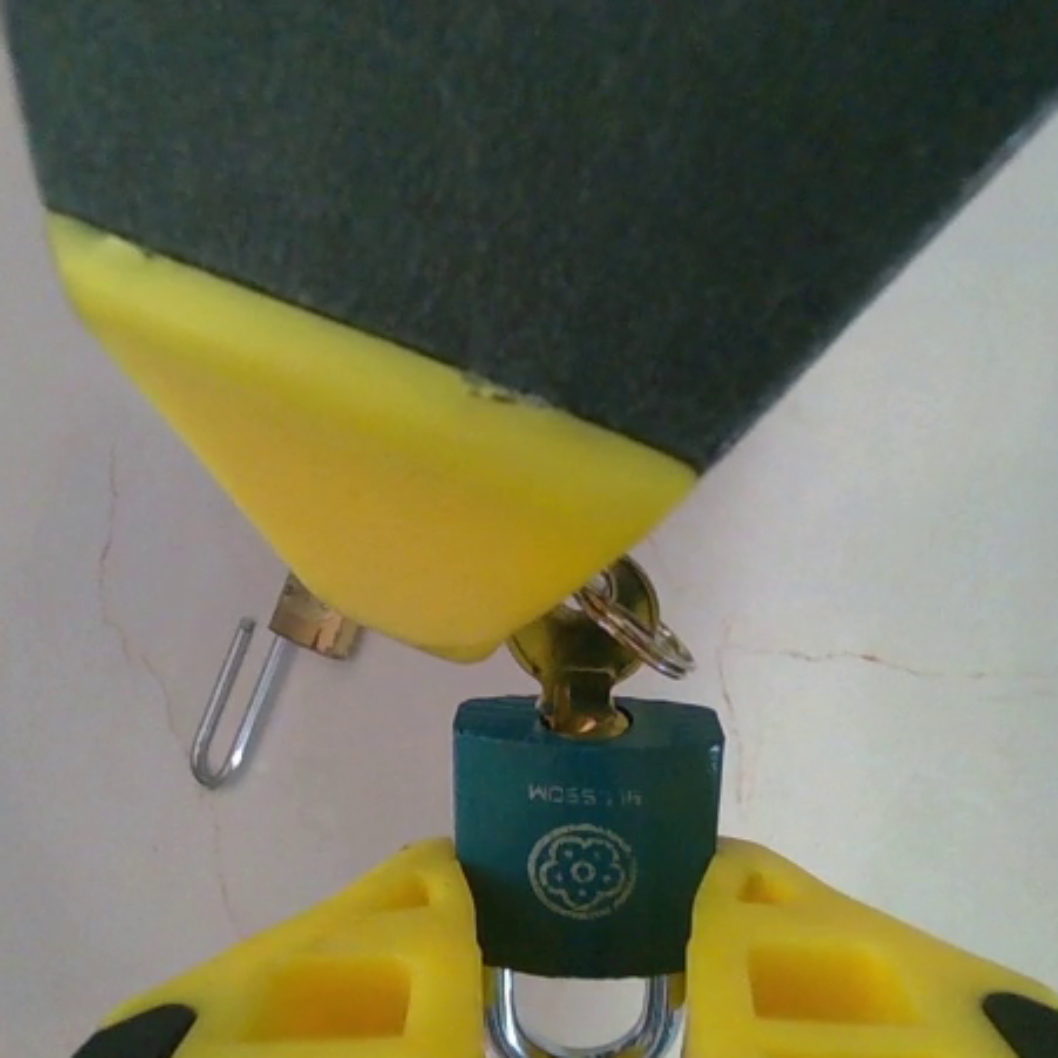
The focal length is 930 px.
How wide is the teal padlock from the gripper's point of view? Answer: 0.024 m
